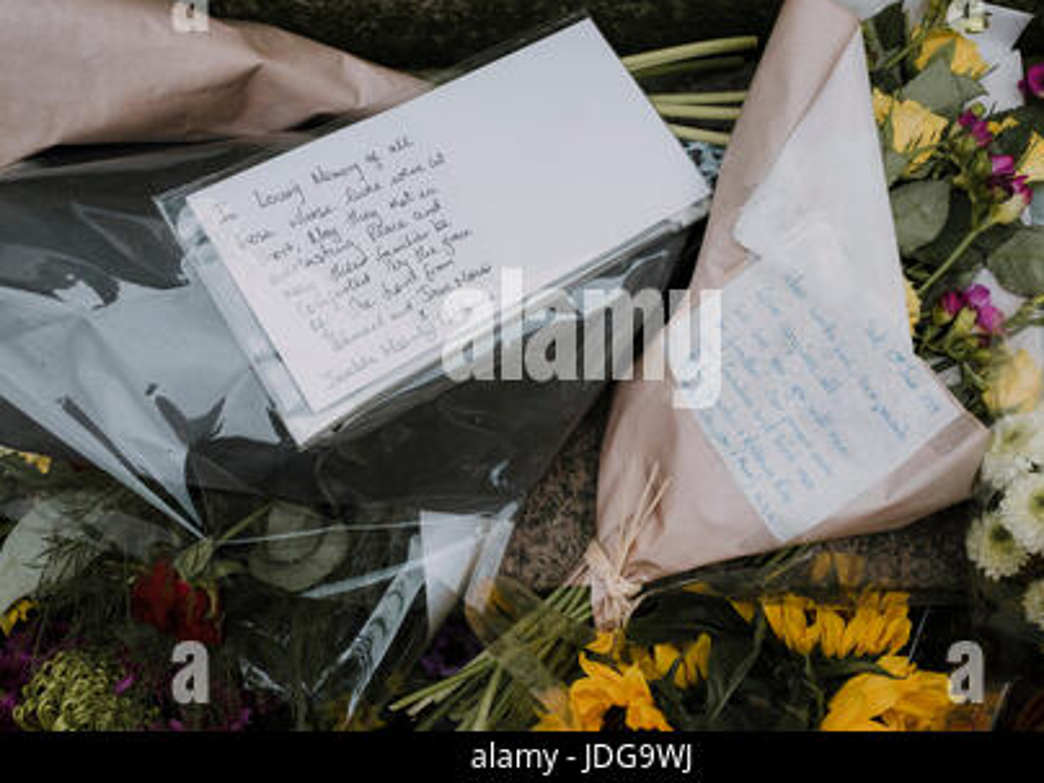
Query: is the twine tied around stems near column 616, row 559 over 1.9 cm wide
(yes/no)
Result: Yes.
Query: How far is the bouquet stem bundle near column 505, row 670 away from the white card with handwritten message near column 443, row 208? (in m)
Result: 0.219 m.
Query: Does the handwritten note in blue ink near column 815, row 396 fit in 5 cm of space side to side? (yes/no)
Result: No.
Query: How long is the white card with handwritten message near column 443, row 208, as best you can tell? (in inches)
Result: 8.2 in.
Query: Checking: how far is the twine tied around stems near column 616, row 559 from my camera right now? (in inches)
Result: 25.4 in.
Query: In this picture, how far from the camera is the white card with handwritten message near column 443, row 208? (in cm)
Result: 61.6 cm.
